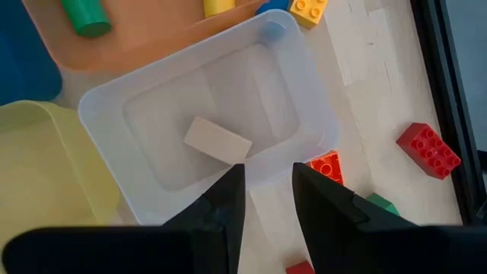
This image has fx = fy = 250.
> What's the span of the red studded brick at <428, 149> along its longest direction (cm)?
Looks like 6.8cm.
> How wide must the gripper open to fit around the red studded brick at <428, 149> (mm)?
Around 38mm, I'd say.
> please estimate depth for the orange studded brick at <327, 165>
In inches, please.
Somewhere near 10.4in.
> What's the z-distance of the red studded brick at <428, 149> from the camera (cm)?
It's roughly 27.6cm from the lens.
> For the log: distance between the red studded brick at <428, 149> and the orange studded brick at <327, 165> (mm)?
I get 121mm.
